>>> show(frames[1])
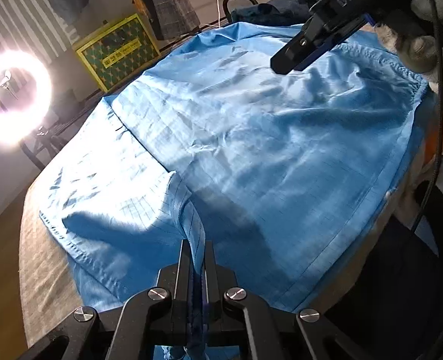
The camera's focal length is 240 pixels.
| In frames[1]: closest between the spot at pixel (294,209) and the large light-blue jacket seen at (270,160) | the spot at pixel (294,209) |
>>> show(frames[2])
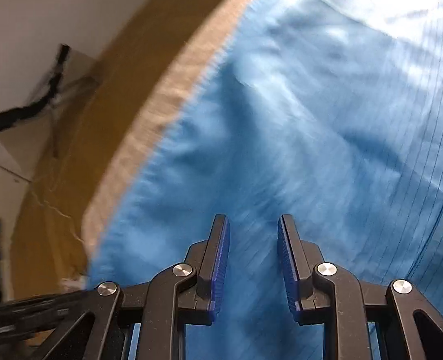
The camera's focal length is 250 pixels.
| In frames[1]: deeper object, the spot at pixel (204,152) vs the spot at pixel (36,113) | the spot at pixel (36,113) |
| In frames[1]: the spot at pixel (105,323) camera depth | 62 millimeters |
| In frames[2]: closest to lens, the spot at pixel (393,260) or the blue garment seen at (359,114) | the spot at pixel (393,260) |
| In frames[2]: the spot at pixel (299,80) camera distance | 153 millimeters |
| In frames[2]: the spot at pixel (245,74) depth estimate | 170 millimeters |
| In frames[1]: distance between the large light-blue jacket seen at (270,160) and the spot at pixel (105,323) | 217 millimeters |
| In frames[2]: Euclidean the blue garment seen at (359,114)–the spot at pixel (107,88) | 1642 millimeters |
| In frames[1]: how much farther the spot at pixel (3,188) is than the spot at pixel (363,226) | 978 millimeters |
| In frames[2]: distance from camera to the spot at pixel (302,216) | 123 millimeters |
